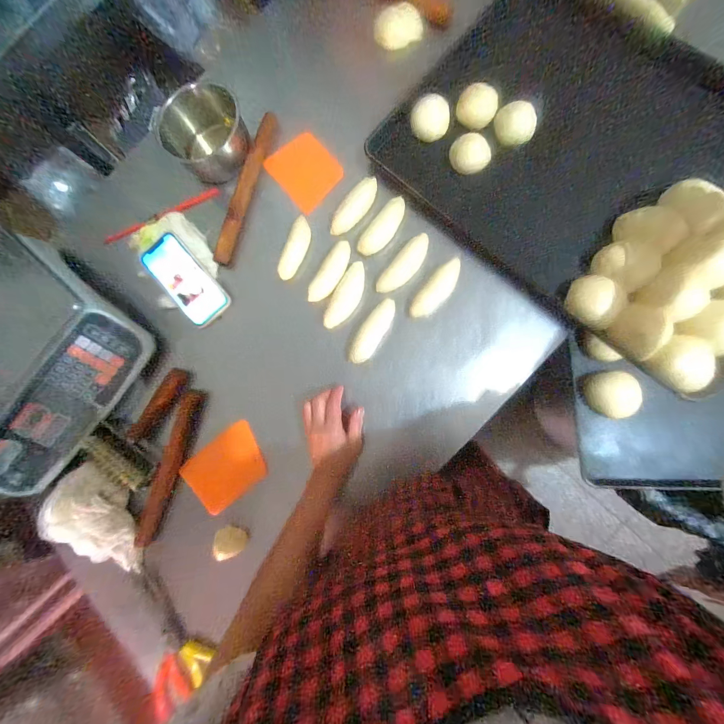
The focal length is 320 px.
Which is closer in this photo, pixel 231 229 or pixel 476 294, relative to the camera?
pixel 476 294

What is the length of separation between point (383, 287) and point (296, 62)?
3.742ft

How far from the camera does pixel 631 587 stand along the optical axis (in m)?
0.175

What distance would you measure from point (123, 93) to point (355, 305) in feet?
4.613

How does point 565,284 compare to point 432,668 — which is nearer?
point 432,668

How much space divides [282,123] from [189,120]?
2.774ft

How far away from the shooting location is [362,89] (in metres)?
1.198

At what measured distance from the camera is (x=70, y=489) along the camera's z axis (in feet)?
1.623

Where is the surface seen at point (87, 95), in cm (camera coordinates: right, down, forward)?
(-92.5, -90.0, 108.7)

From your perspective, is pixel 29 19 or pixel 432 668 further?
pixel 29 19

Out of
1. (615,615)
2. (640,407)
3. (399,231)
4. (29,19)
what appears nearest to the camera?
(615,615)

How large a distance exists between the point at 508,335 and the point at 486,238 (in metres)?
0.149

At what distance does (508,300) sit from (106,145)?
1.546 meters

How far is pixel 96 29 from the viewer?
1044 mm

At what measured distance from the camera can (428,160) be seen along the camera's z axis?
1.710 feet

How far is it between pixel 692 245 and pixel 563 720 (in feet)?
1.791

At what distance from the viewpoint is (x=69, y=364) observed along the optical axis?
0.509 m

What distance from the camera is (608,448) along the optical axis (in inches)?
26.01

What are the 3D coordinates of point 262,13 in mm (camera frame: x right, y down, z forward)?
(-313, -1094, 1012)

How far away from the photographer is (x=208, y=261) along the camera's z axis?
20.99 inches

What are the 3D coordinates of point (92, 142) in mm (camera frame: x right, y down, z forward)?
(-968, -788, 1158)

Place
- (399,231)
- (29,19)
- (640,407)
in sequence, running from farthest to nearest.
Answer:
(29,19)
(640,407)
(399,231)

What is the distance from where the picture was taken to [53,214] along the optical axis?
1161mm
